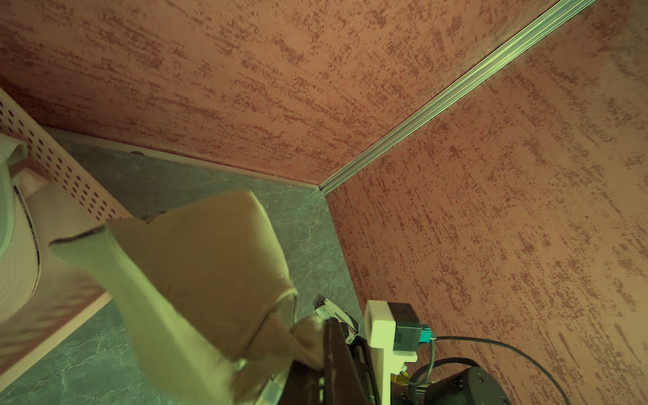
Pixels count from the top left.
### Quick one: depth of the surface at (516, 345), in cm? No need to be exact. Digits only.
53

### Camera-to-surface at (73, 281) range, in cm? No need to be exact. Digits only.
31

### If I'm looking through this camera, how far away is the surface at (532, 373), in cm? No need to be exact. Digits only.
51

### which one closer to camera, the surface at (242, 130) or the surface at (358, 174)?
surface at (242, 130)

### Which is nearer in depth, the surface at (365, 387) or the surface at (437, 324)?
surface at (365, 387)

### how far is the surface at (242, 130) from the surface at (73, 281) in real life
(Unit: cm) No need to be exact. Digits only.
38

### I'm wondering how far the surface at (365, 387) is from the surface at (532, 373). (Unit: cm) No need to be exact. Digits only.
55

